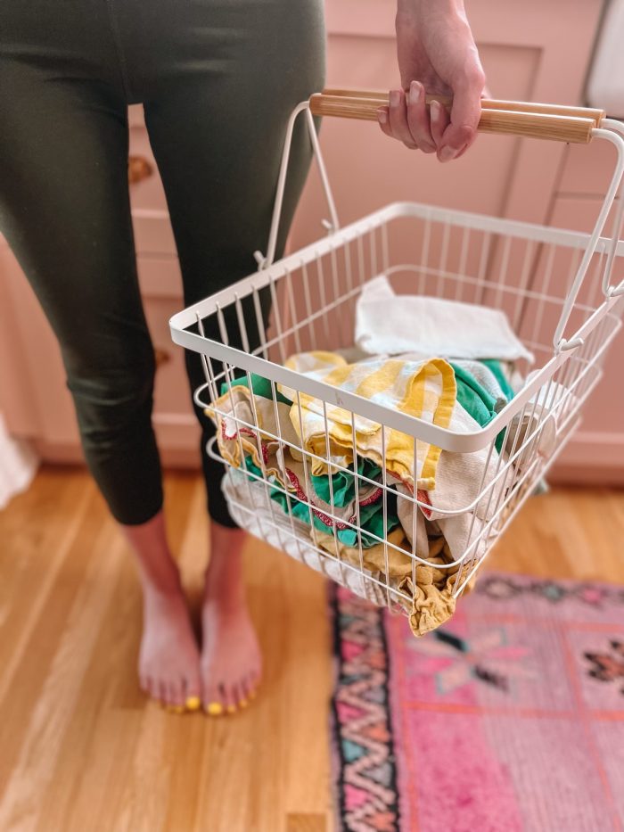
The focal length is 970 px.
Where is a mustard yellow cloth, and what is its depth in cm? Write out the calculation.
Location: (381, 390)
Endpoints: (280, 391), (449, 420)
Size in the image = √((449 - 280)² + (420 - 391)²) = 171 px
Physical size ≈ 15.7 cm
Distance from the camera = focal length × physical size / size in the image = 970 × 15.7 / 171 = 89.1 cm
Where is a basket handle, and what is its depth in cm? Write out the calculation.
Location: (489, 114)
Endpoints: (310, 101), (596, 125)
Size in the image = √((596 - 310)² + (125 - 101)²) = 287 px
Physical size ≈ 24.7 cm
Distance from the camera = focal length × physical size / size in the image = 970 × 24.7 / 287 = 83.5 cm
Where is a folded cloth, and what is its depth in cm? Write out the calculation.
Location: (431, 326)
Endpoints: (356, 312), (532, 355)
Size in the image = √((532 - 356)² + (355 - 312)²) = 181 px
Physical size ≈ 20.8 cm
Distance from the camera = focal length × physical size / size in the image = 970 × 20.8 / 181 = 111.5 cm
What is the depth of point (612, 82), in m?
1.147
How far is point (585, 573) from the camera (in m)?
1.448
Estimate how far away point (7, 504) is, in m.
1.578
